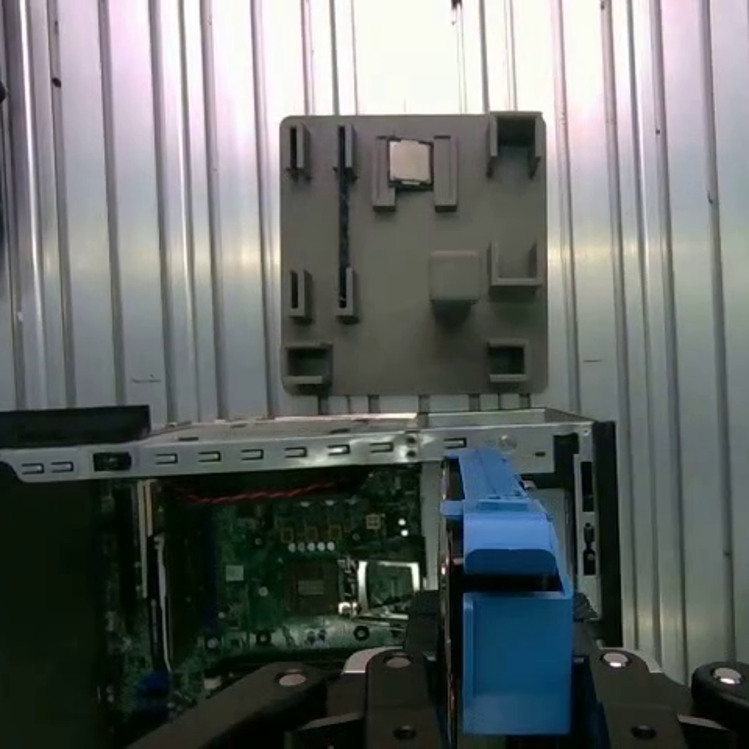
To fit around the square silver processor chip, the fingers should spread 3.3 cm.
Along the camera's viewing axis, the square silver processor chip is 47.4 cm out.
